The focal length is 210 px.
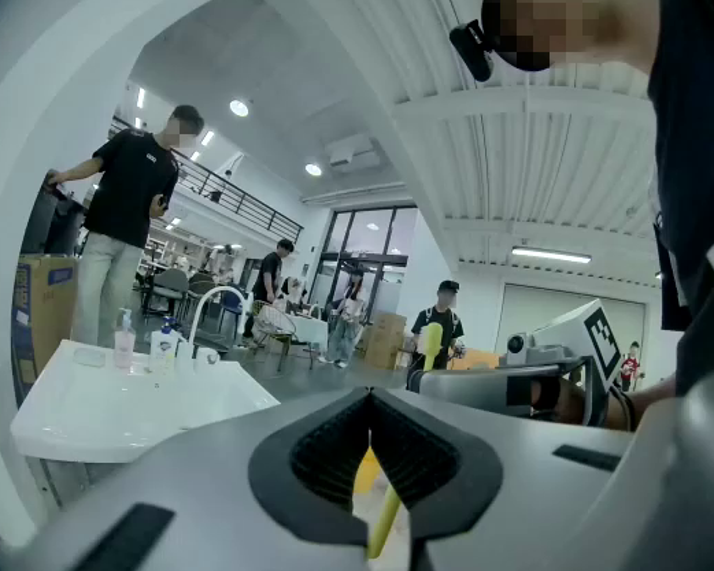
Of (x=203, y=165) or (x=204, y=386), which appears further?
(x=203, y=165)

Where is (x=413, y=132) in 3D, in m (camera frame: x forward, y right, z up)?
(1.587, 0.502, 1.400)

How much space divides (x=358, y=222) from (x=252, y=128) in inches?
165.83

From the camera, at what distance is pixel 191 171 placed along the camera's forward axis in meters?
4.470

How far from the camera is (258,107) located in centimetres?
384.4

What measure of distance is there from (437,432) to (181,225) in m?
6.763

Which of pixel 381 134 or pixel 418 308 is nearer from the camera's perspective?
pixel 381 134

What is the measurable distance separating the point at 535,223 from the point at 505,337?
2.506m

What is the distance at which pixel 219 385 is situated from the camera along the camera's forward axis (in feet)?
2.181

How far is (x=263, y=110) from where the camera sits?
3931mm

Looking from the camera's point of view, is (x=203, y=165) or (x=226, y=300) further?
(x=203, y=165)

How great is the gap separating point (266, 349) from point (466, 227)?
3423mm

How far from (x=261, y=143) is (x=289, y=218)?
2.655 meters

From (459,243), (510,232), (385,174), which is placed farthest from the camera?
(385,174)

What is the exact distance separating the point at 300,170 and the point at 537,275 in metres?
7.270

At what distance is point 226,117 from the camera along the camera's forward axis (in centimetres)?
402.6

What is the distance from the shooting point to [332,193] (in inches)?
251.04

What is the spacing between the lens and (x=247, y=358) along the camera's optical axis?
2246mm

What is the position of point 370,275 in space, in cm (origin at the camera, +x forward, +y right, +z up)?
(597.1, 39.6, 27.8)

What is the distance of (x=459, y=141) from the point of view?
5.108ft

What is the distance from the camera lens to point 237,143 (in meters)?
4.768

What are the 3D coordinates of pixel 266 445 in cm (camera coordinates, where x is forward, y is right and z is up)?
(5.6, -3.0, -5.4)

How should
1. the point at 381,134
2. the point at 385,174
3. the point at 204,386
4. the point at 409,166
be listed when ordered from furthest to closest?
1. the point at 385,174
2. the point at 409,166
3. the point at 381,134
4. the point at 204,386
